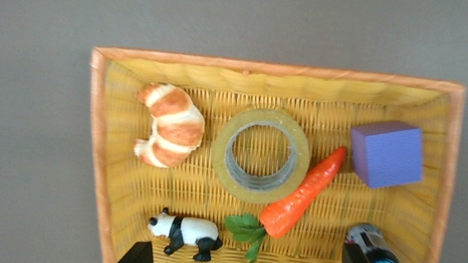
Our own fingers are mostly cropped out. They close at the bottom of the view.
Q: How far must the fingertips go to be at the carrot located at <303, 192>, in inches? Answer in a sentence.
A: From the end effector fingertips to the carrot located at <303, 192> it is 9.2 inches.
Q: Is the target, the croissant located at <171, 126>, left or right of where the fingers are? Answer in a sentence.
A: With respect to the fingers, the croissant located at <171, 126> is located on the left.
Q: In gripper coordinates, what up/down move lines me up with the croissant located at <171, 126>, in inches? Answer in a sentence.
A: The up/down move of the end effector in its own frame that lines it up with the croissant located at <171, 126> is 2.4 inches up.
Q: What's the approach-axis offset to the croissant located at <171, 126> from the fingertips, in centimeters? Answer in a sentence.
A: The forward distance from the fingertips along the gripper's axis to the croissant located at <171, 126> is 19.7 centimeters.
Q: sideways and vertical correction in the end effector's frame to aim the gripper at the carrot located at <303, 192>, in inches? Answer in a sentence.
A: In the gripper's own frame, pointing the fingers straight at the carrot located at <303, 192> calls for a shift of 2.1 inches right and 0.8 inches down.
